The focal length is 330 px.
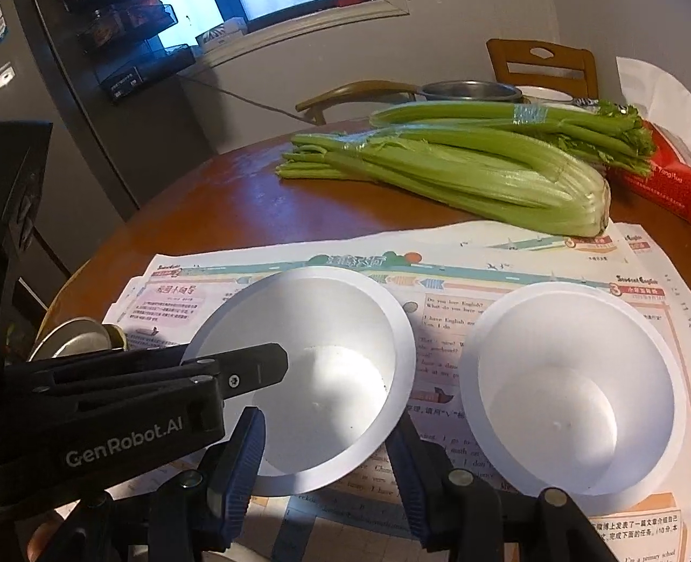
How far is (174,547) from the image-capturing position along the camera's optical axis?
42mm

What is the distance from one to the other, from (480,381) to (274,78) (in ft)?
4.441

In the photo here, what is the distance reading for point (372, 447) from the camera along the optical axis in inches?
3.68

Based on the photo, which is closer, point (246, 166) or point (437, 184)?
point (437, 184)

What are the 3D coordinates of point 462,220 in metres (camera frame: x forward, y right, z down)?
(0.278, 0.104, -0.055)

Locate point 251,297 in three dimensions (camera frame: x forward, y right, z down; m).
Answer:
(0.157, -0.046, 0.008)

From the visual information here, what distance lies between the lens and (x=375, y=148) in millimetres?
318

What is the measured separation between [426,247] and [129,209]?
36.22 inches

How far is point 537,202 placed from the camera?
0.228m

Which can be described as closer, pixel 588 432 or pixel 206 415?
pixel 206 415

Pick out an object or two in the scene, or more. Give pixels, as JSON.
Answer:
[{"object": "red tissue box", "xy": [675, 189]}]

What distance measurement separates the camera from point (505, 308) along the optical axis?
0.135 meters

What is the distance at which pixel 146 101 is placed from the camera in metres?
0.882

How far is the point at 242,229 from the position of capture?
0.362 meters

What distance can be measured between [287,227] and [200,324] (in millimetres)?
135

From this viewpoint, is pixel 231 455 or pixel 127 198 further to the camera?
pixel 127 198

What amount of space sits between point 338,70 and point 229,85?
1.430 ft

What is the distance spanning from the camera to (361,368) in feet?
0.518
